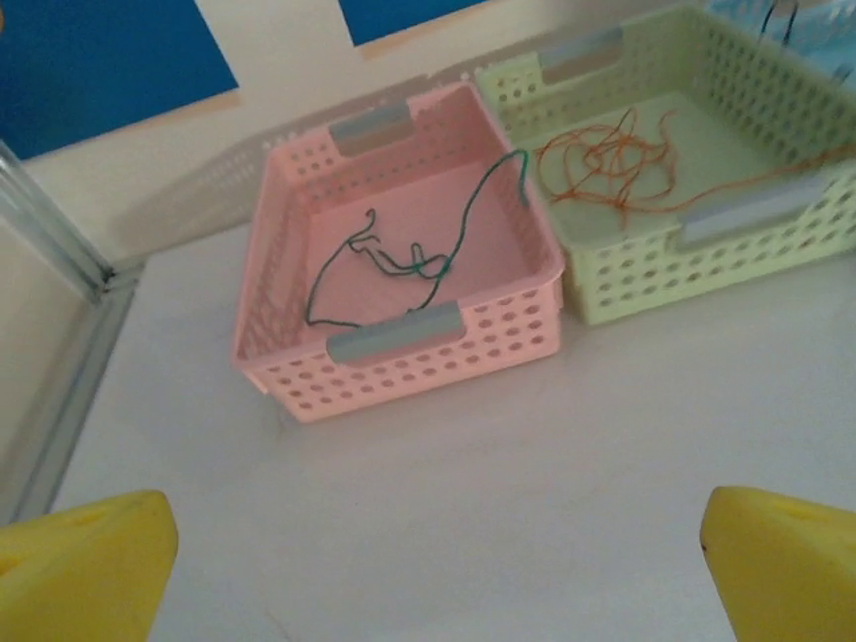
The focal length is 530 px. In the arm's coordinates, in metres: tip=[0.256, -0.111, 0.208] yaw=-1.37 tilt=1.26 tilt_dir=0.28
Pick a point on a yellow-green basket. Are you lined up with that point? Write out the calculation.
Yellow-green basket: pixel (670, 266)
Where the gripper would land, going straight down: below the image
Gap right in the image ≈ 0.114 m
Gap up in the image ≈ 0.211 m
Image right, in the arm's axes = (cos(yaw), sin(yaw)) = (cos(-1.37), sin(-1.37)) = (0.199, -0.980)
Image up, in the arm's axes = (-sin(yaw), cos(yaw)) = (0.980, 0.199)
Move = gap right · image right + gap up · image up = 0.114 · (0.199, -0.980) + 0.211 · (0.980, 0.199) = (0.229, -0.070) m
New position = tip + move = (0.256, -0.111) + (0.229, -0.070) = (0.485, -0.181) m
Length of the move = √(0.229² + (-0.070)²) = 0.239 m
Lined up (within 0.02 m)? 0.239 ≥ 0.02, so no
